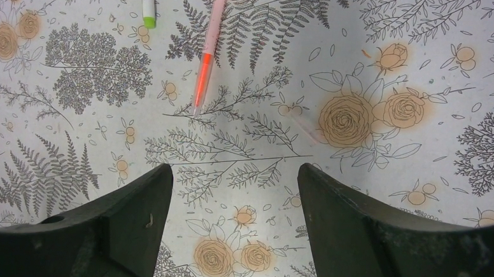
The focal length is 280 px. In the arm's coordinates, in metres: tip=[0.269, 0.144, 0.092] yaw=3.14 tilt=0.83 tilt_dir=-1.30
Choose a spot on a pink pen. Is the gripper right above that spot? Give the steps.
Pink pen: at (214, 27)
Spot straight below the gripper: (265, 148)
Offset right in the image ~ -0.041 m
Offset up in the image ~ 0.101 m
Image right, in the arm's axes = (cos(yaw), sin(yaw)) = (cos(3.14), sin(3.14)) = (-1.000, 0.002)
Image up, in the arm's axes = (-sin(yaw), cos(yaw)) = (-0.002, -1.000)
Move = offset right * image right + offset up * image up = -0.041 * (-1.000, 0.002) + 0.101 * (-0.002, -1.000) = (0.041, -0.101) m
Goal = tip + move = (0.269, 0.144) + (0.041, -0.101) = (0.310, 0.043) m
Length of the move = sqrt(0.041**2 + (-0.101)**2) = 0.109 m
Lined up (within 0.02 m)? 0.109 >= 0.02, so no
